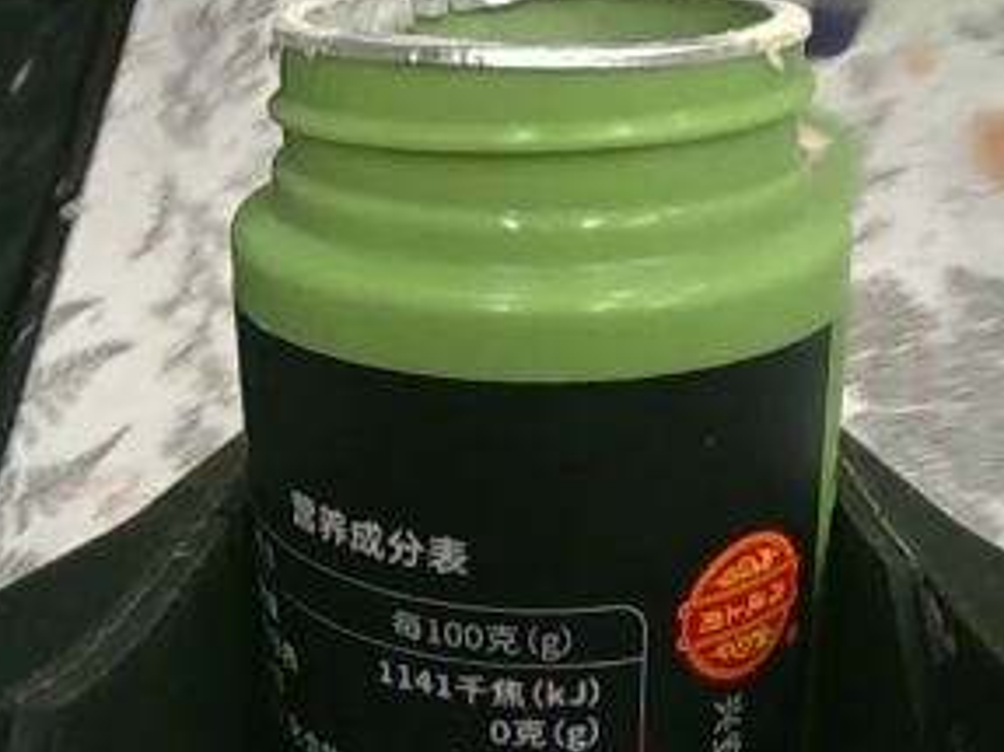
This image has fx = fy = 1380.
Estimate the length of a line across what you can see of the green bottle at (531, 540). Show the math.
Real size ≈ 4.3 cm
Opposite edges: (257, 540), (820, 540)
Size in the image = 820 − 257 = 563 px
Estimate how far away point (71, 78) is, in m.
0.492
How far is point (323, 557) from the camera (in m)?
0.100
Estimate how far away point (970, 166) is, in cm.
51.6
